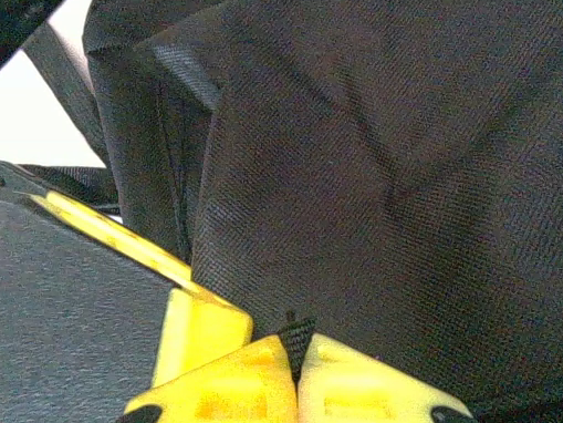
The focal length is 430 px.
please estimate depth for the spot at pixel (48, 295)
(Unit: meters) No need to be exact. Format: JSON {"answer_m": 0.08}
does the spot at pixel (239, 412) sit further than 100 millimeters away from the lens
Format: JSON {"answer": false}
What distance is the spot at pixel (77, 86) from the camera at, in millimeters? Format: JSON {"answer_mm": 261}
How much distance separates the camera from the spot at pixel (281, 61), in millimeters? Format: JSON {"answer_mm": 162}
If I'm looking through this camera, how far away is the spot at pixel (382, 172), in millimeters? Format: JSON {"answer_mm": 152}
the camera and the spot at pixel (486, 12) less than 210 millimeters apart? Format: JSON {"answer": true}
